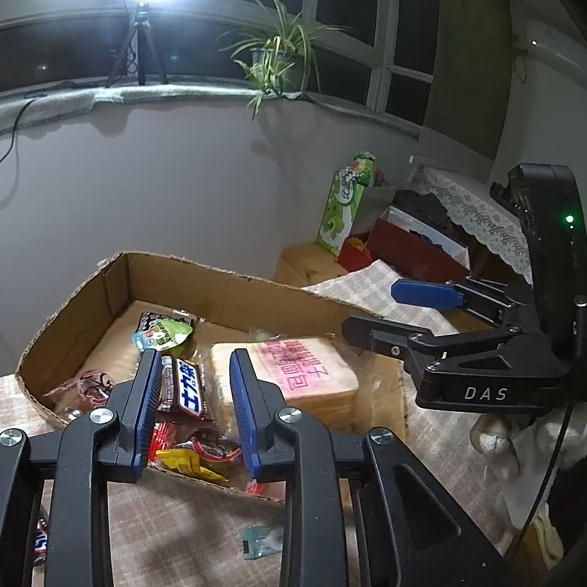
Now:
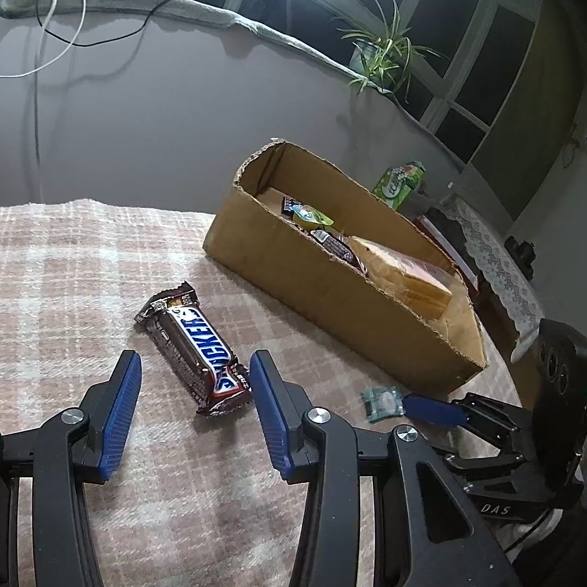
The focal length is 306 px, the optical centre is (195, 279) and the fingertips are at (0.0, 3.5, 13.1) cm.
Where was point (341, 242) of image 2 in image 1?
[185, 370]
